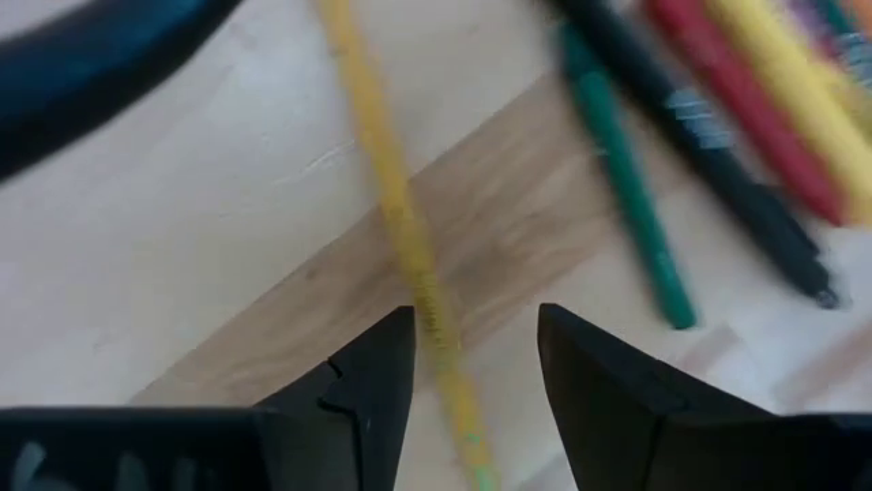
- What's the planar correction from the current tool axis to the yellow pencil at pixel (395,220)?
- left by 21 mm, then up by 25 mm
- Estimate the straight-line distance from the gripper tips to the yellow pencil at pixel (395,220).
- 34 mm
